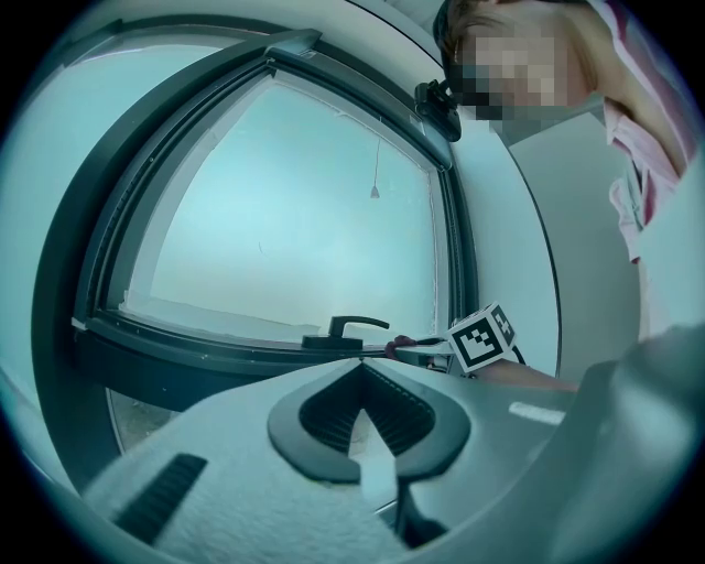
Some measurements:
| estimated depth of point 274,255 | 11in |
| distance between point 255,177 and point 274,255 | 7in |
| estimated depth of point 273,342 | 10in |
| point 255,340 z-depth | 9in |
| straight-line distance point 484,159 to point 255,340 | 40in |
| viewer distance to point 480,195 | 21in |
